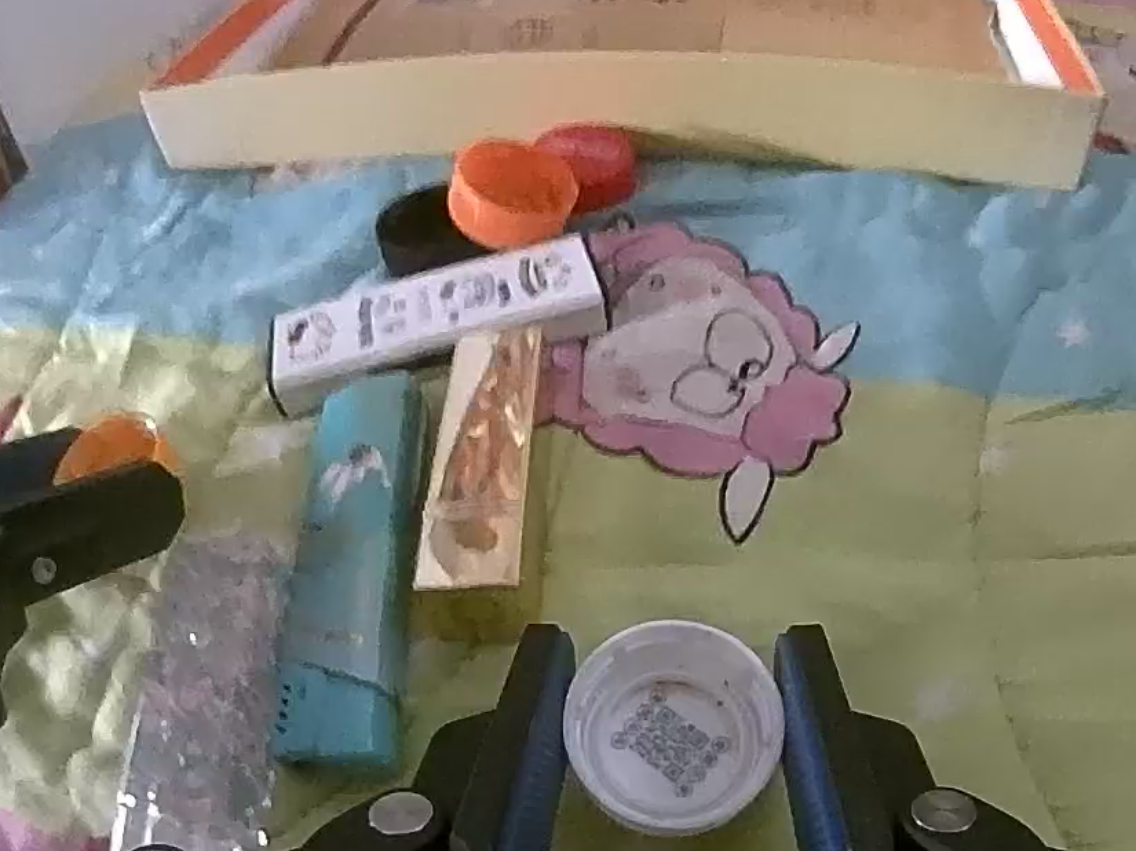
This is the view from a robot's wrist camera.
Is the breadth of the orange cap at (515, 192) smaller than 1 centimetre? No.
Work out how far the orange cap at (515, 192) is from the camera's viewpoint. Approx. 19 centimetres.
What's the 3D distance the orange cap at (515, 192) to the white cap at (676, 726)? Approx. 13 centimetres.
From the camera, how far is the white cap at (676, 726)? Approx. 11 centimetres.
